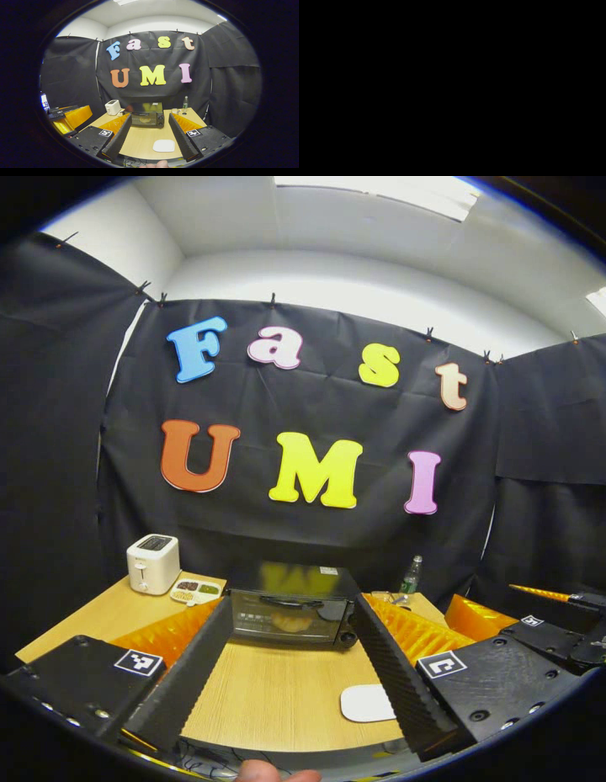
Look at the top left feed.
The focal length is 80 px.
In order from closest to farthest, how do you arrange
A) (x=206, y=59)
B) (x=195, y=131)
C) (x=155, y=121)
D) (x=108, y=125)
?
(x=195, y=131) → (x=108, y=125) → (x=155, y=121) → (x=206, y=59)

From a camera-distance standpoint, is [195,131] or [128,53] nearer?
[195,131]

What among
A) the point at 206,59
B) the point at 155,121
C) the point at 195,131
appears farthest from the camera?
the point at 206,59

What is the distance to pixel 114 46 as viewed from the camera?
0.990 m

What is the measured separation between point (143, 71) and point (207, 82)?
103.4 cm

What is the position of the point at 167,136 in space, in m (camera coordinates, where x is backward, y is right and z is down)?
(-0.425, 0.130, 0.426)

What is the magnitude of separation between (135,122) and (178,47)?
1269 mm

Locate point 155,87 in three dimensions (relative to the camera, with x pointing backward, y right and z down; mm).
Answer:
(-1049, 88, 21)

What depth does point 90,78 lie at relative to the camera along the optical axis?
860mm

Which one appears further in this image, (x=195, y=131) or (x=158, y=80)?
(x=158, y=80)

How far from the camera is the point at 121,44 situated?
1009mm

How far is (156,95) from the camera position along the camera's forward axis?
104.7cm

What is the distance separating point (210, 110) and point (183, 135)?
1.284 metres

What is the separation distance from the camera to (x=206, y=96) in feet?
3.092

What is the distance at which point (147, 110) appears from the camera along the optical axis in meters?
0.565

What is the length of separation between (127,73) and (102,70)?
17.21 inches

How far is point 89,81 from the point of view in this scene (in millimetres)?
827

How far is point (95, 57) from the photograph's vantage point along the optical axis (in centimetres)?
89.4

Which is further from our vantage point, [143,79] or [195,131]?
[143,79]

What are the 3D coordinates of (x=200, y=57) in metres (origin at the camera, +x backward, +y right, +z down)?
(-0.933, 0.820, -0.522)

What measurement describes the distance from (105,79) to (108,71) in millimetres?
141

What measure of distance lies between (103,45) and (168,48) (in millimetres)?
1109

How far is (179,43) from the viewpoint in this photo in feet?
3.185
